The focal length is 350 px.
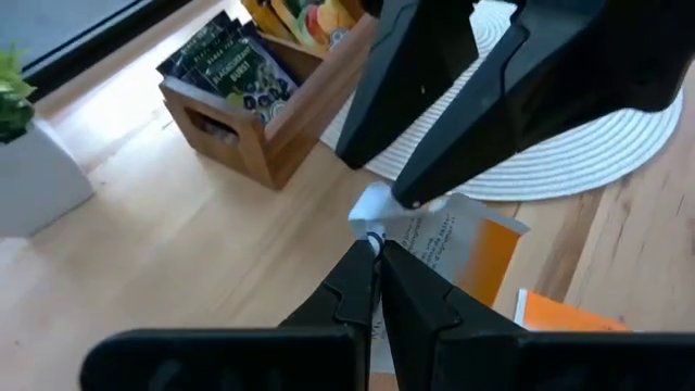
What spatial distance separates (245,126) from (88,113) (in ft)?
0.59

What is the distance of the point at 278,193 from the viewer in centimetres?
24.5

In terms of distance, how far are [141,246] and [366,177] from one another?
15.6 cm

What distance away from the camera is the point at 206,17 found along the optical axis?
0.34 metres

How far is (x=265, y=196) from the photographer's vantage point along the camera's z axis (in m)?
0.24

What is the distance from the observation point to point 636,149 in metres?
0.26

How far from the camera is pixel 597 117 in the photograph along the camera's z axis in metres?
0.11

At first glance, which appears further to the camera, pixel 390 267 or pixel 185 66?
pixel 185 66

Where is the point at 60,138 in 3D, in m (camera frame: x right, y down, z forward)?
(-0.225, -0.047, 0.271)

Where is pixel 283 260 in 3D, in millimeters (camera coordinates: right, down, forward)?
(-41, 38, 221)

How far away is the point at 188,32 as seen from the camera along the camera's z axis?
33.5 centimetres

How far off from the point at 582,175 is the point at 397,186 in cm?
21.5

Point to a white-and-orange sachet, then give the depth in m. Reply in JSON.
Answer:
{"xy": [456, 244], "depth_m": 0.118}

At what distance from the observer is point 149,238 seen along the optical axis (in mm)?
229

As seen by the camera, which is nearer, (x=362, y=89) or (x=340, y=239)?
(x=362, y=89)

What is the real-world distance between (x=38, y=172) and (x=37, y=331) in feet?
0.30

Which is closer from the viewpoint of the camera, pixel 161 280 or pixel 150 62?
pixel 161 280

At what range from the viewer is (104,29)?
0.31m
